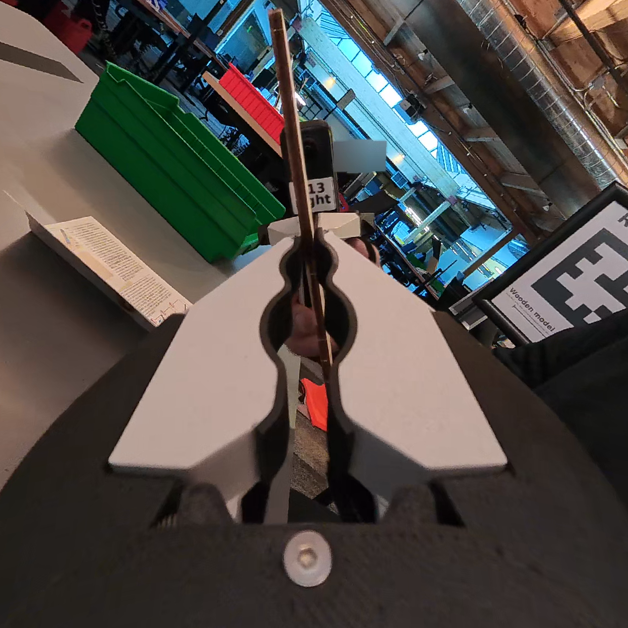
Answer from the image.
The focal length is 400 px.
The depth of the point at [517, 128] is 14 feet.
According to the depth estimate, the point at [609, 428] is 1 foot from the camera.
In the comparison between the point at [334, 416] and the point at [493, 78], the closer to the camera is the point at [334, 416].
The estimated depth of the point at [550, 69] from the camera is 11 feet.
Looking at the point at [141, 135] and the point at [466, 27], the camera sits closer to the point at [141, 135].
